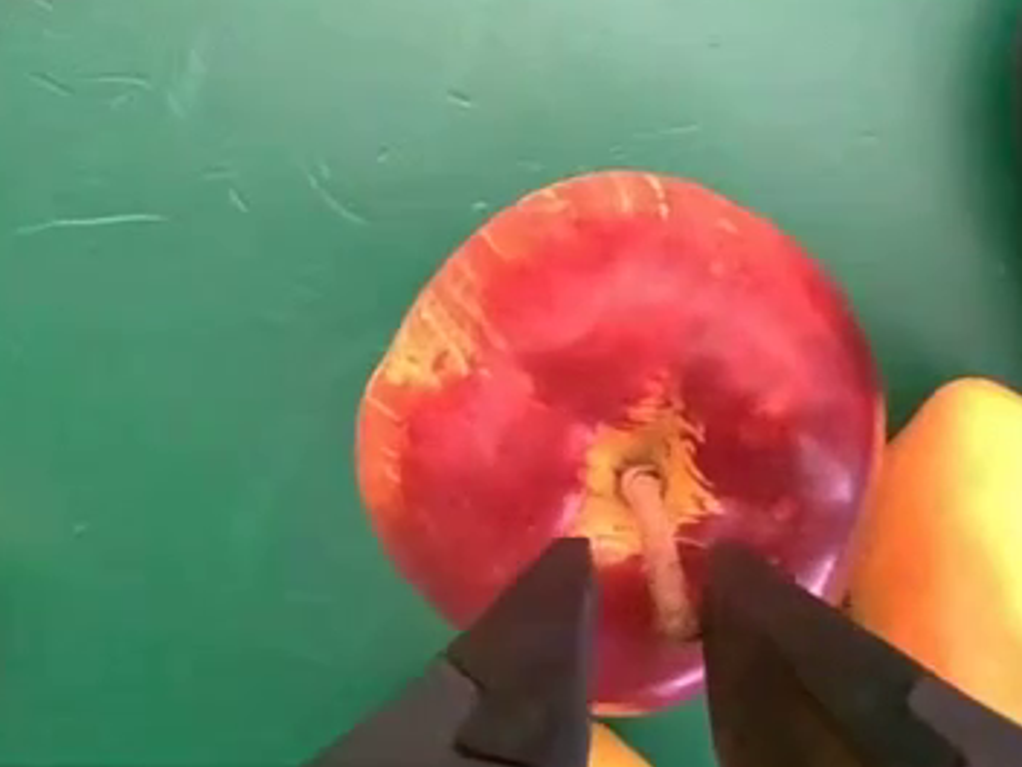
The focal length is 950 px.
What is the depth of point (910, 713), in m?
0.067
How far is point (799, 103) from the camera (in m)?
0.175
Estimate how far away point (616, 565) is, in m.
0.110
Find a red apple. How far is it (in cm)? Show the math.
Pixel: (625, 399)
Endpoints: (417, 304), (833, 558)
Span in pixels = sqrt((833 - 417)**2 + (558 - 304)**2) = 487 px
True span ~ 6.0 cm
Depth = focal length * true span / span in pixels = 950 * 6.0 / 487 = 11.7 cm
